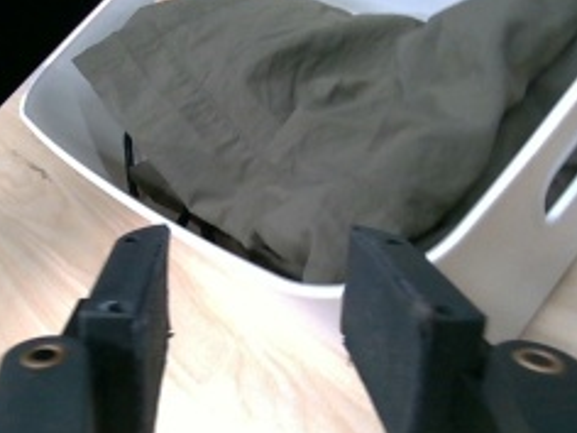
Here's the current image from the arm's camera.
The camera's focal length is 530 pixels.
Say the depth of the bin at (499, 248). Tell me briefly.
Close to 0.147 meters.
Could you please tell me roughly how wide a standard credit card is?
A standard credit card is about 8.6 centimetres wide.
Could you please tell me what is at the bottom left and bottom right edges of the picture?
Those are the dark fingers of the gripper.
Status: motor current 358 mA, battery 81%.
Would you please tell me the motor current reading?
358 mA.
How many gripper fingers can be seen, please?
Two fingers.
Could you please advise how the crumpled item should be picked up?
Pinch a raised fold and lift slowly.
